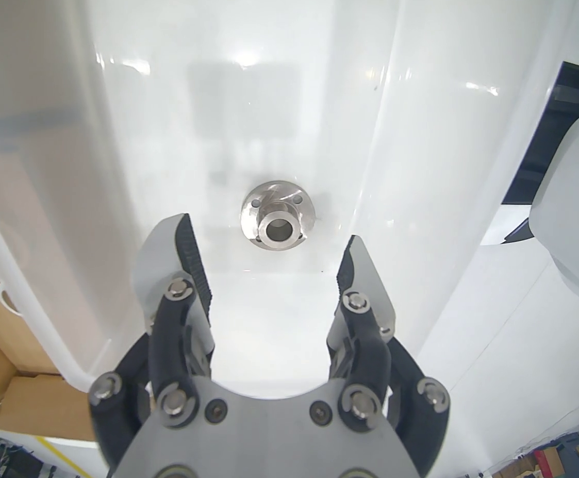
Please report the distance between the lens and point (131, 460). The depth is 4.7 cm.
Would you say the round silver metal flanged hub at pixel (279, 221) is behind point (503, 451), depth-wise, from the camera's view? No.
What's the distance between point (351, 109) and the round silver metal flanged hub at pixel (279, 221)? My estimate is 8.7 cm.
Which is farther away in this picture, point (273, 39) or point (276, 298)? Point (276, 298) is further away.
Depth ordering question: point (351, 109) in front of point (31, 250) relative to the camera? No.
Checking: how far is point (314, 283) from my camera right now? Roughly 23.4 cm.
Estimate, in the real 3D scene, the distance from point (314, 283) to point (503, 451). 487.1 cm or so.
